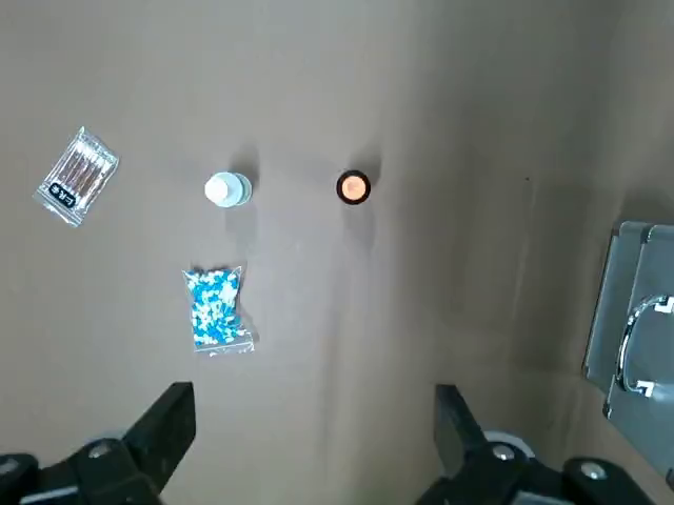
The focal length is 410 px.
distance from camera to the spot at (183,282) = 63 cm
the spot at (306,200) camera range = 60 cm
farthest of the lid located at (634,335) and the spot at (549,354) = The spot at (549,354)
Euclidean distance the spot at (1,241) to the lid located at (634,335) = 87 cm
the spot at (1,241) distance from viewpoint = 62 cm
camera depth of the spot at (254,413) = 66 cm
